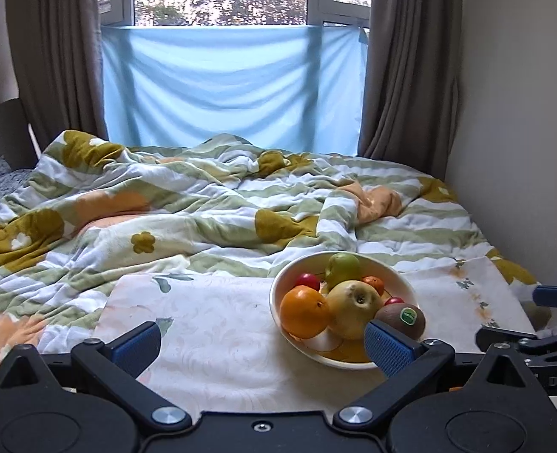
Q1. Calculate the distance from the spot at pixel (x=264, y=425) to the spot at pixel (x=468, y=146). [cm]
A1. My estimate is 143.8 centimeters.

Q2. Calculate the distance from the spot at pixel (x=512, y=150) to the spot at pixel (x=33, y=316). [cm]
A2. My estimate is 152.3 centimeters.

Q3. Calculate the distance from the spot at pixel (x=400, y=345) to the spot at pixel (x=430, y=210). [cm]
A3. My estimate is 100.8 centimeters.

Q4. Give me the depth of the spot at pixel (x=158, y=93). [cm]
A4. Somewhere near 137.9 centimeters.

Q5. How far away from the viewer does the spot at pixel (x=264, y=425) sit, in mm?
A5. About 58 millimeters from the camera.

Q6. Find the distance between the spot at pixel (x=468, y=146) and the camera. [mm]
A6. Around 1166 millimeters.

